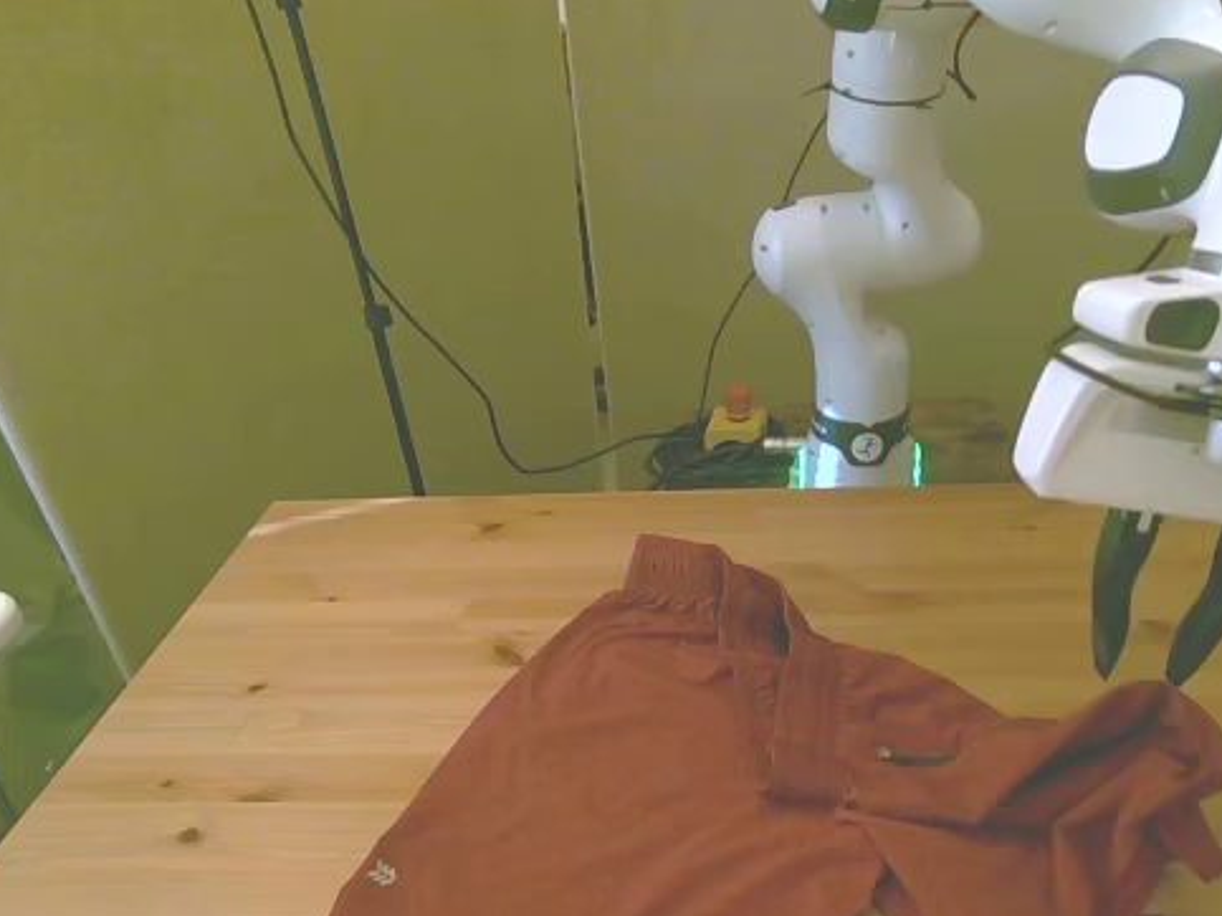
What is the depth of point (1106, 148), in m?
0.51
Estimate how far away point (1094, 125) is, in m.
0.52
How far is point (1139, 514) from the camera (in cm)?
50.0
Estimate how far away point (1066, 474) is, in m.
0.48
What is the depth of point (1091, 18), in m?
0.63
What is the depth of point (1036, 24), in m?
0.64
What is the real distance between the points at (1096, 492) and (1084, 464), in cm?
1.7
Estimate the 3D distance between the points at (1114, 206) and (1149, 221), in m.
0.02
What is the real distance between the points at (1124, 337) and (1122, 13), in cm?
31.0
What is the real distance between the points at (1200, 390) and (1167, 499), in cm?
5.5
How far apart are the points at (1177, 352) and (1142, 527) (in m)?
0.10
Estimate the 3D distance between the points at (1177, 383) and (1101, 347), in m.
0.04
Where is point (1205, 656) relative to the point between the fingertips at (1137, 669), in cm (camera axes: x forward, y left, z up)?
-1.4, -3.1, 0.8
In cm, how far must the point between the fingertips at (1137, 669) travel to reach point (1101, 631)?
3.7
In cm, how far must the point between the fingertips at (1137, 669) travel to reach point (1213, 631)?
4.4
